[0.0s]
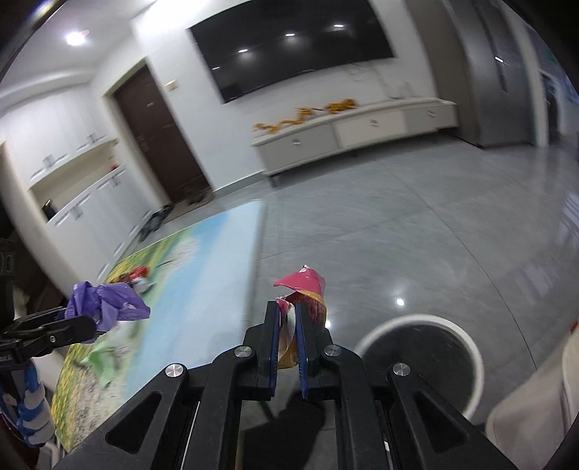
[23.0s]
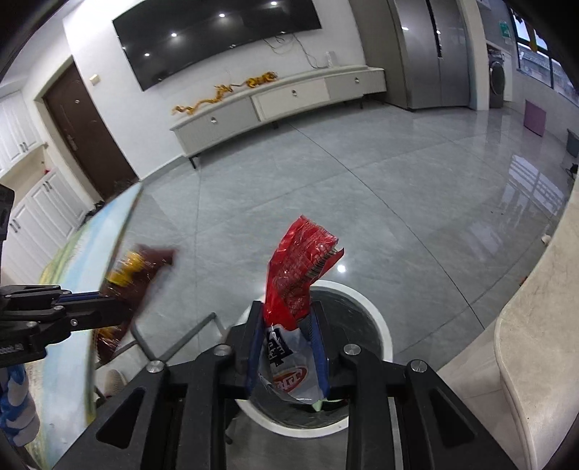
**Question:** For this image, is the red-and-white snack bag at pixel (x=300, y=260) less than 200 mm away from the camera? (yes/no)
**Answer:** Yes.

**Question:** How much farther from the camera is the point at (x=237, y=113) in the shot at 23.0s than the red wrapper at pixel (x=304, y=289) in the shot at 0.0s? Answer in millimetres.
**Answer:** 1277 mm.

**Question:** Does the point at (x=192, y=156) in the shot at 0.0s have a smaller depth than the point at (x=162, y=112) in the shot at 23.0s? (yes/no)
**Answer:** No.

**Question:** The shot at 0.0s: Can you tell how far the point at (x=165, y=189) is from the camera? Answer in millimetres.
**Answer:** ~2722 mm.

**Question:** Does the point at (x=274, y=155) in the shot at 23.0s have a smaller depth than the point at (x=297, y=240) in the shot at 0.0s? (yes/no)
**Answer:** No.

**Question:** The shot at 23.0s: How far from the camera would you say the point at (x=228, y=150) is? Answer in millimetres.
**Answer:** ~1653 mm.

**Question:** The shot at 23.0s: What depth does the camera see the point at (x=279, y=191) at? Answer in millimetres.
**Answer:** ~1058 mm.

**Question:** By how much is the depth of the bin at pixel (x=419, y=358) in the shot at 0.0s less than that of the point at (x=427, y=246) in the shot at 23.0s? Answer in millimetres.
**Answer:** 259 mm.

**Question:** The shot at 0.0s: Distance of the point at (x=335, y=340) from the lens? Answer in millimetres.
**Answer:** ~660 mm.

